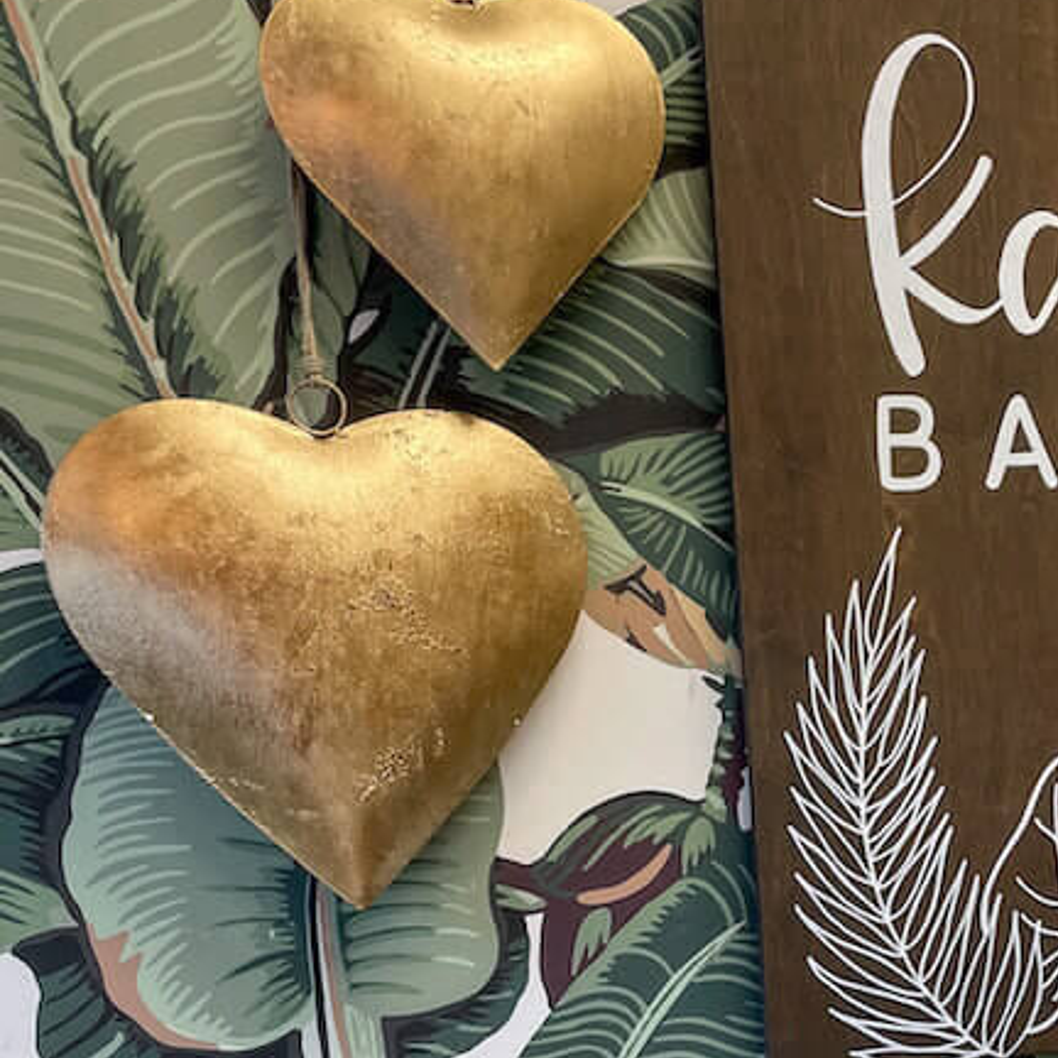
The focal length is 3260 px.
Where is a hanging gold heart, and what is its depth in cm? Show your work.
Pixel: (319, 611)
Opposite edges: (50, 498), (535, 694)
Size in the image = √((535 - 50)² + (694 - 498)²) = 523 px
True size ≈ 35.0 cm
Depth = focal length × true size / size in the image = 3260 × 35.0 / 523 = 218.2 cm
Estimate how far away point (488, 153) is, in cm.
218.7
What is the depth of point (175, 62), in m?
2.201
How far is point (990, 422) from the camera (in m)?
2.405
